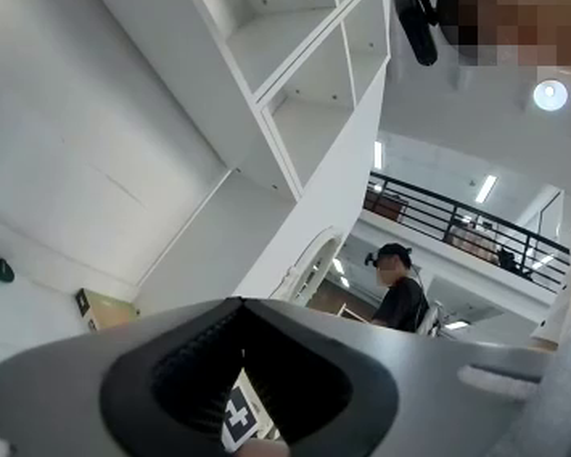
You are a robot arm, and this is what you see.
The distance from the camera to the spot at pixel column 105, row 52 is 28.2 centimetres.
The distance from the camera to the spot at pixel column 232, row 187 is 64.5 centimetres.
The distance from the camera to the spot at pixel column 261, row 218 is 58.0 centimetres.
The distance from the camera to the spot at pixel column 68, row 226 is 37.7 centimetres.
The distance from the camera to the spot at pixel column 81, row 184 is 36.6 centimetres.
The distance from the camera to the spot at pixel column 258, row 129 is 36.8 centimetres.
